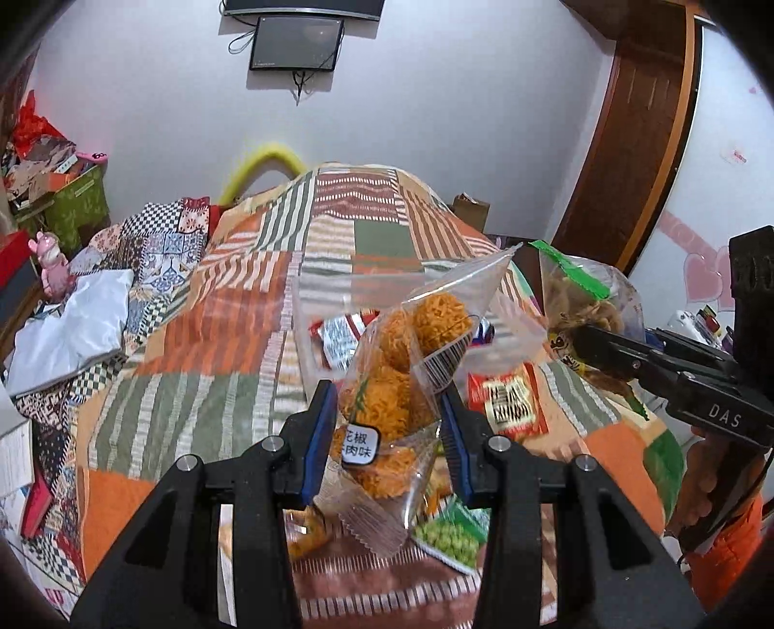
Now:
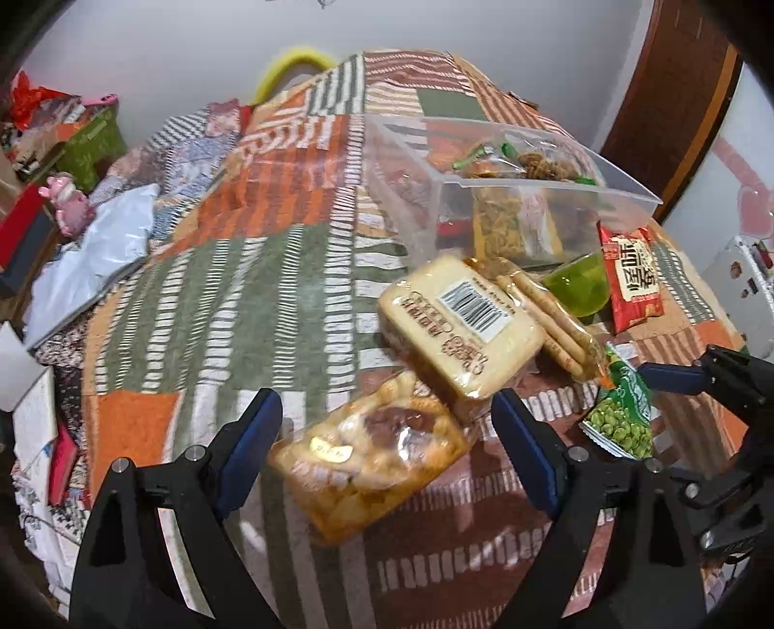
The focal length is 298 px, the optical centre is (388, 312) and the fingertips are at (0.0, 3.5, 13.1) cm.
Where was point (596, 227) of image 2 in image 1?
[468, 376]
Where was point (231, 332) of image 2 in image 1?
[189, 449]
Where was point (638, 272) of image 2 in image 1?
[509, 409]
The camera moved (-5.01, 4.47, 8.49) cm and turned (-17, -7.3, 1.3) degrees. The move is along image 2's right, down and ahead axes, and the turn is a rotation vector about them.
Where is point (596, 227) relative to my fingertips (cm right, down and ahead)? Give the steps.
In image 1: (468, 376)
Lens distortion: too large to triangulate
Depth ≈ 18.6 cm
Right of the camera ≈ 16.4 cm
Down from the camera ≈ -6.7 cm
From the fingertips = (right, down, depth) − fingertips = (16.4, -6.7, 18.6) − (0.0, 3.5, 13.1) = (16.4, -10.2, 5.5) cm
Between the fingers? no
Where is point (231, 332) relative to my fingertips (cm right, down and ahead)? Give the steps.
In image 1: (189, 449)
Lens distortion: too large to triangulate
Depth ≈ 15.3 cm
Right of the camera ≈ -8.9 cm
Down from the camera ≈ 1.1 cm
From the fingertips = (right, down, depth) − fingertips = (-8.9, 1.1, 15.3) − (0.0, 3.5, 13.1) = (-8.9, -2.4, 2.2) cm
Between the fingers? no
